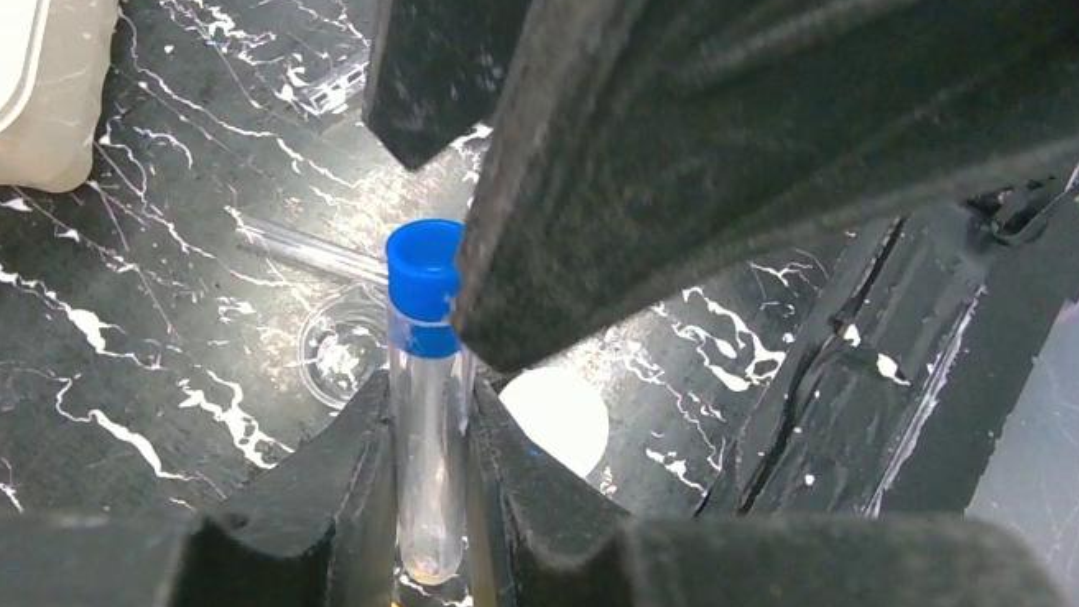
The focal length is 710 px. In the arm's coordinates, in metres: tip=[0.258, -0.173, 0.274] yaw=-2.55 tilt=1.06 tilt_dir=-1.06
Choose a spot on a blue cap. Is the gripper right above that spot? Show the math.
Blue cap: at (423, 273)
Spot straight below the gripper: (429, 389)
Gap right in the image ≈ -0.009 m
Gap up in the image ≈ 0.011 m
Image right, in the arm's axes = (cos(yaw), sin(yaw)) = (cos(-2.55), sin(-2.55)) = (-0.830, -0.558)
Image up, in the arm's axes = (-sin(yaw), cos(yaw)) = (0.558, -0.830)
Move = gap right × image right + gap up × image up = -0.009 × (-0.830, -0.558) + 0.011 × (0.558, -0.830) = (0.014, -0.004) m
Target = tip + move = (0.258, -0.173) + (0.014, -0.004) = (0.272, -0.177) m
Length of the move = √(0.014² + (-0.004)²) = 0.015 m
Lined up (within 0.02 m)? 0.015 < 0.02, so yes
